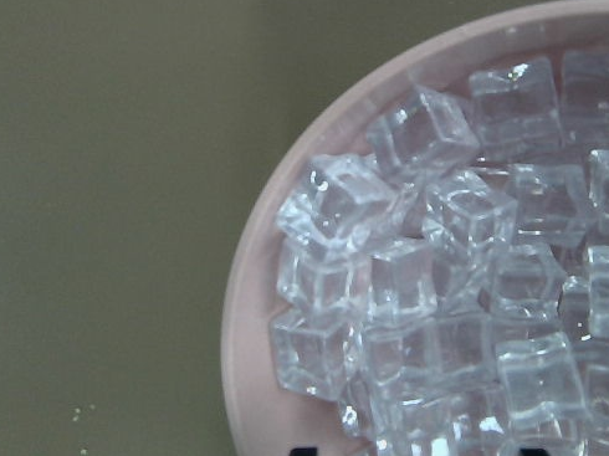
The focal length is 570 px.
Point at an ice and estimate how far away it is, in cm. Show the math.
Location: (517, 118)
Endpoints: (474, 118), (557, 103)
Apparent size = sqrt((557 - 474)^2 + (118 - 103)^2) = 84 px
True size ≈ 2.4 cm
Distance = focal length * true size / apparent size = 570 * 2.4 / 84 = 16.3 cm
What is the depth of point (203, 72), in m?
0.26
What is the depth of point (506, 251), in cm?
19.0
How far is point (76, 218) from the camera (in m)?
0.29
